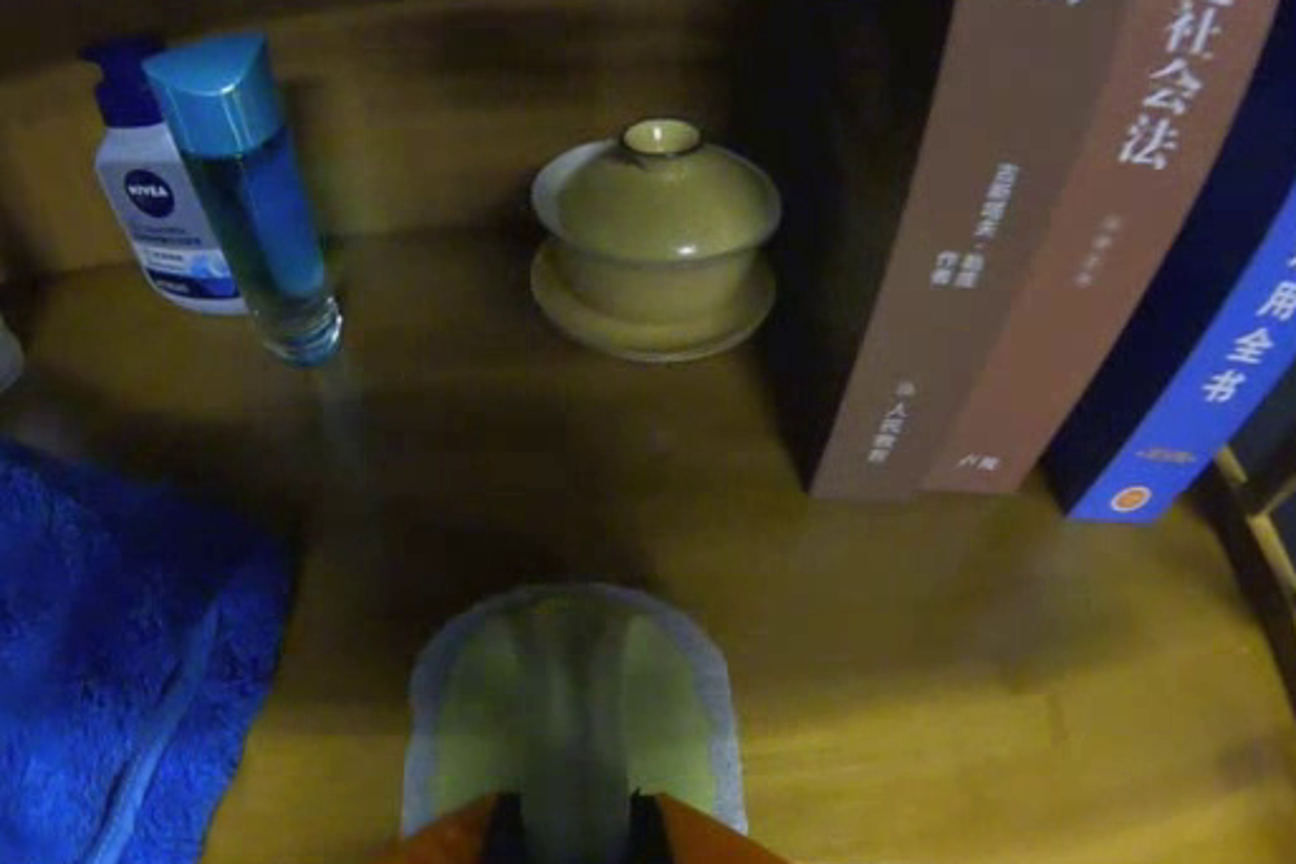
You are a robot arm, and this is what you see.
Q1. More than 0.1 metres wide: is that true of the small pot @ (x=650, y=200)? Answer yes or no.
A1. no

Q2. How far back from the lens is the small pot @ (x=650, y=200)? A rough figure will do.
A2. 24 centimetres

